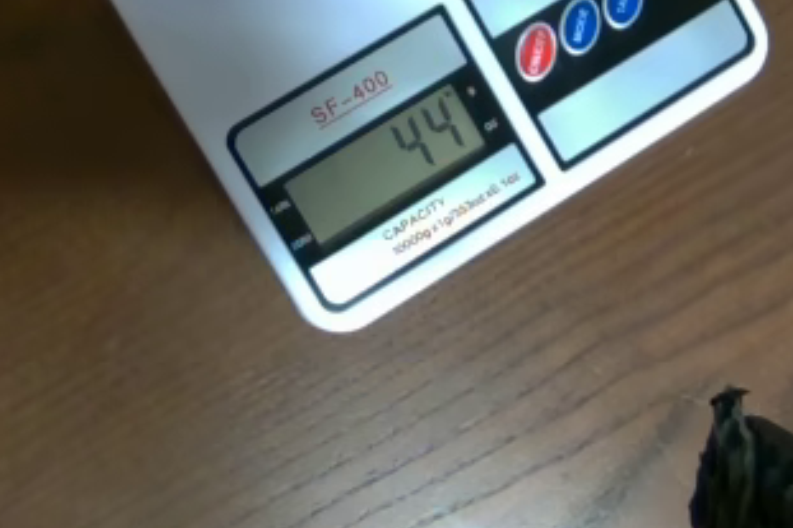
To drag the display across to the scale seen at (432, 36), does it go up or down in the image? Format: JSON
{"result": "up"}

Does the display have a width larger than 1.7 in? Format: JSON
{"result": false}

